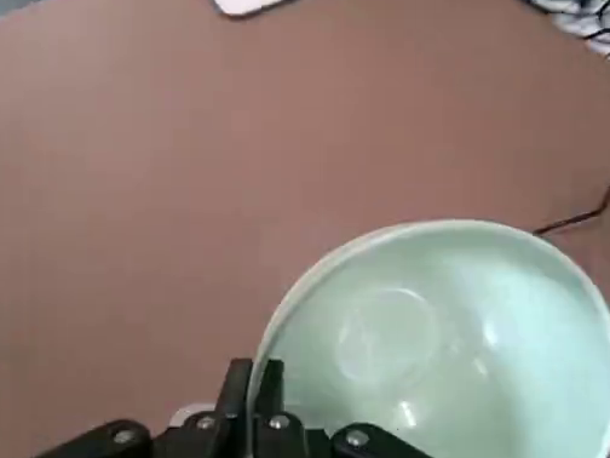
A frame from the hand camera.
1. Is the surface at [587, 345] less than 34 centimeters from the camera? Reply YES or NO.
YES.
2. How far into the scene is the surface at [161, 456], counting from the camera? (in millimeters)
Somewhere near 94 millimeters.
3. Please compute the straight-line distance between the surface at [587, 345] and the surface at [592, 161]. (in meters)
Looks like 0.358 meters.
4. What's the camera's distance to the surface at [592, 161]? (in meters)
0.465 meters or so.
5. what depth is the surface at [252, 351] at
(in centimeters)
Approximately 40.1 centimeters.
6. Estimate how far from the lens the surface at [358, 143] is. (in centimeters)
Close to 52.7 centimeters.
